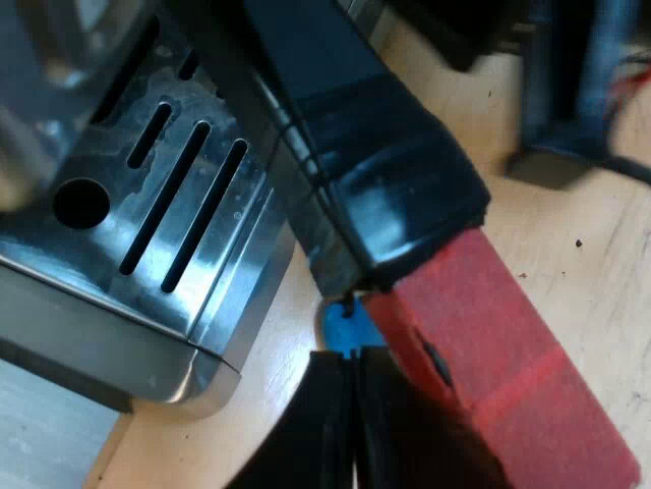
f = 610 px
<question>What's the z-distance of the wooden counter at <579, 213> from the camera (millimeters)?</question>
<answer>Around 334 mm</answer>
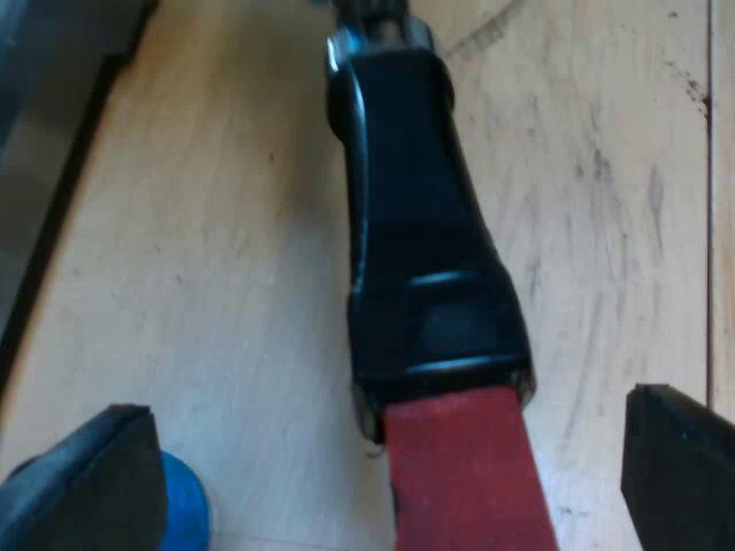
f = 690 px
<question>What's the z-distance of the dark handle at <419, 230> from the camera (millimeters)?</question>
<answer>Around 113 mm</answer>
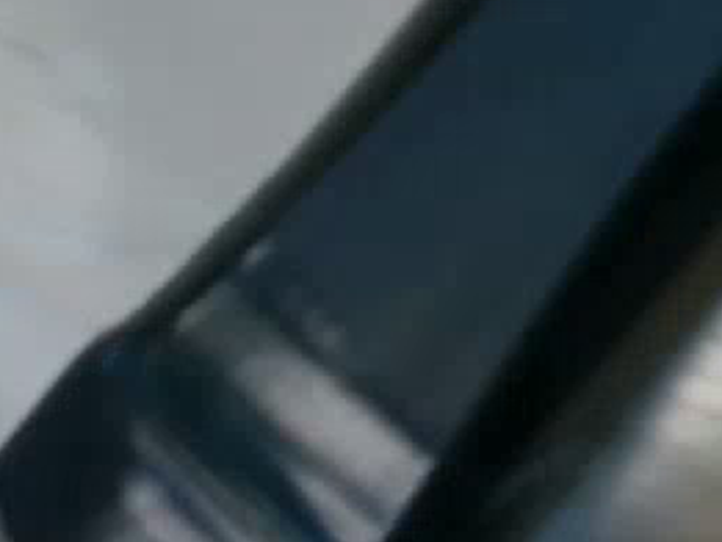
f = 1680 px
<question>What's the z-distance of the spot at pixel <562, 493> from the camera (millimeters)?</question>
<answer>Around 118 mm</answer>
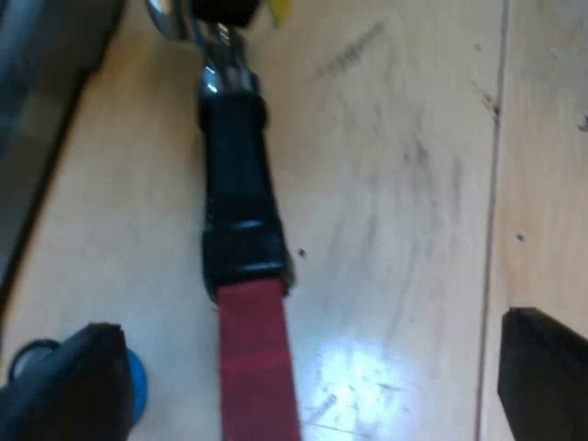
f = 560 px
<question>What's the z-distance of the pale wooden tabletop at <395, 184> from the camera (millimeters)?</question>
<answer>Around 321 mm</answer>
